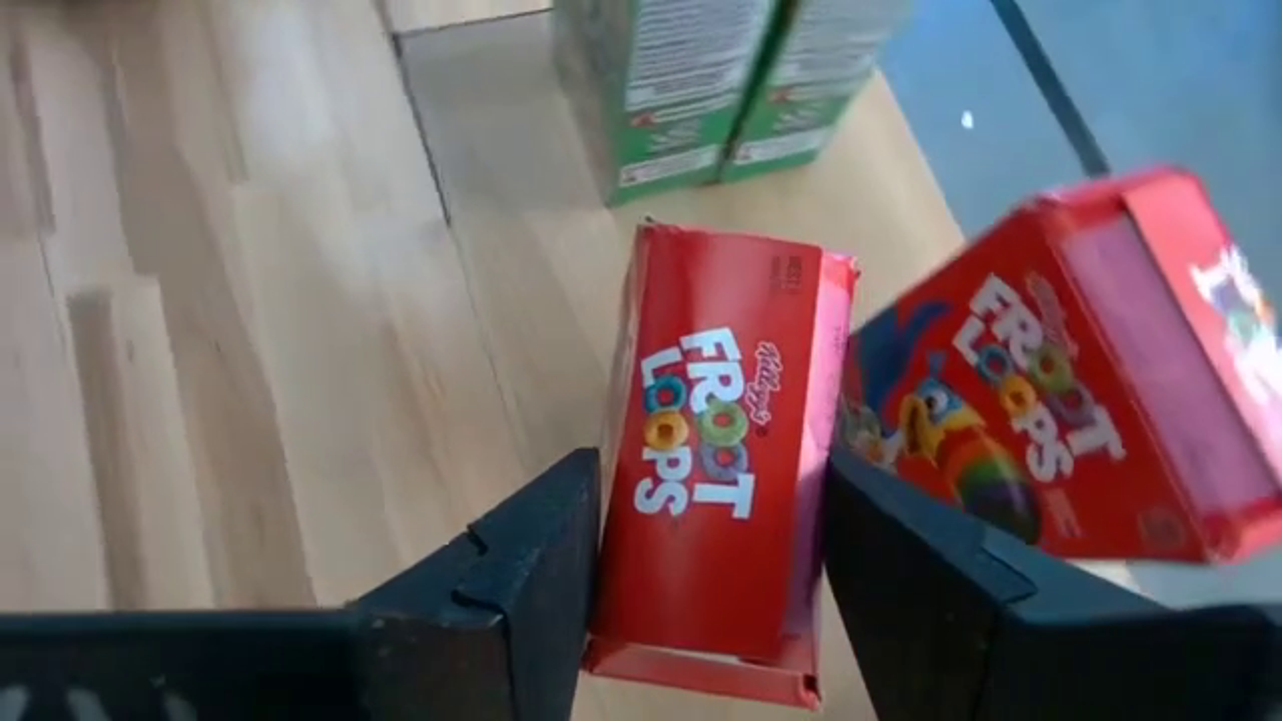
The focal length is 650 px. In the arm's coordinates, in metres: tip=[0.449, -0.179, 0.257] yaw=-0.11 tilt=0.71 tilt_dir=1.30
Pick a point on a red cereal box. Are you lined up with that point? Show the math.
Red cereal box: pixel (736, 299)
Going straight down, the gripper lands at: (716, 471)
Gap right in the image ~ 0.000 m
Gap up in the image ~ 0.024 m
Image right, in the arm's axes = (cos(yaw), sin(yaw)) = (cos(-0.11), sin(-0.11)) = (0.994, -0.110)
Image up, in the arm's axes = (-sin(yaw), cos(yaw)) = (0.110, 0.994)
Move = gap right * image right + gap up * image up = 0.000 * (0.994, -0.110) + 0.024 * (0.110, 0.994) = (0.003, 0.024) m
Target = tip + move = (0.449, -0.179) + (0.003, 0.024) = (0.452, -0.155) m
Length of the move = sqrt(0.003**2 + 0.024**2) = 0.024 m
Lined up (within 0.02 m)? 0.024 >= 0.02, so no
